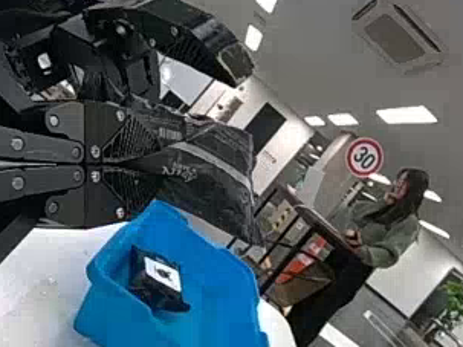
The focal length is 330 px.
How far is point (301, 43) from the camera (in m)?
4.518
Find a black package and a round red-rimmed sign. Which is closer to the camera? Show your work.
Black package: at (155, 282), depth ≈ 43.4 cm
Round red-rimmed sign: at (364, 156), depth ≈ 395.3 cm
Comparison: 43.4 < 395.3
Closer: black package
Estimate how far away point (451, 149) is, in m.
4.028
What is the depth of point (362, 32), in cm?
337.6
